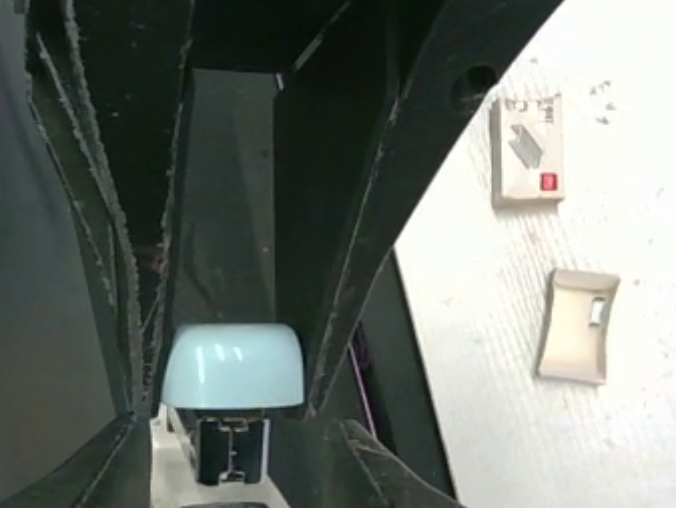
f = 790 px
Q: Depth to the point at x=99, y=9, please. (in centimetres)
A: about 10.8 cm
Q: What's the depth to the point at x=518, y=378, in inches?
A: about 15.5 in
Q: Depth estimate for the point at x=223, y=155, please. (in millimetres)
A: about 435 mm
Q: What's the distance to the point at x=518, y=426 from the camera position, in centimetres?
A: about 38.8 cm
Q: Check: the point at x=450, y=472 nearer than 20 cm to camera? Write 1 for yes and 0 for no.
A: 0
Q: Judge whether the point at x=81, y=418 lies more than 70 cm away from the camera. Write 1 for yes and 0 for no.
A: 0
